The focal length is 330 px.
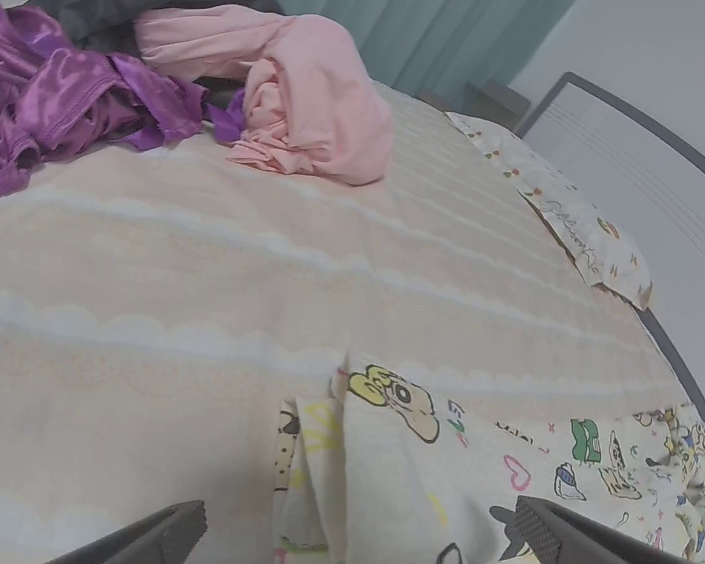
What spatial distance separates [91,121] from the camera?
16.9cm

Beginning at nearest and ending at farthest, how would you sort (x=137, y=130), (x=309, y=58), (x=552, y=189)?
(x=137, y=130), (x=309, y=58), (x=552, y=189)

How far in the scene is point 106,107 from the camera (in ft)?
0.577

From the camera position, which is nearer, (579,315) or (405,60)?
(579,315)

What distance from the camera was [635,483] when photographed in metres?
0.171

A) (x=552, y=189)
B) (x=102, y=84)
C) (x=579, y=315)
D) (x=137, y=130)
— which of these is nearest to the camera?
(x=102, y=84)

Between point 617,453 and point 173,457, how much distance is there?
0.341 meters

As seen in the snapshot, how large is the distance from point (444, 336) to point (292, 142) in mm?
182

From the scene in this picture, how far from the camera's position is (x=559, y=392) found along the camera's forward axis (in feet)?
0.776

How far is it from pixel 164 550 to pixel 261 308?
11.4 cm

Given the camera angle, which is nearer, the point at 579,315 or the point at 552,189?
the point at 579,315

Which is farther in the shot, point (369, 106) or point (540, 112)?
point (540, 112)

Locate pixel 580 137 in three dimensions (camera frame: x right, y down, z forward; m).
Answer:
(0.791, -0.544, 1.002)

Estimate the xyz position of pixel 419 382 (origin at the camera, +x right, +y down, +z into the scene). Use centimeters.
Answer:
(3.7, 5.4, 17.1)

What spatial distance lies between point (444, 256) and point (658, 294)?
0.851 meters

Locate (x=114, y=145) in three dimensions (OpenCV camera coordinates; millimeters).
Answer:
(-163, -101, 196)

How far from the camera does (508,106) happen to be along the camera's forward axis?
1292mm

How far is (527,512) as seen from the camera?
72 millimetres

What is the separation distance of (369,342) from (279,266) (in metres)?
0.066

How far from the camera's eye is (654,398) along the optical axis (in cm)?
36.9

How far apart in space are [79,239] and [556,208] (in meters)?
0.786

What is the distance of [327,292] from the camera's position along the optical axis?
188 millimetres

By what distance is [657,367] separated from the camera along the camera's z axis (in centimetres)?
49.8
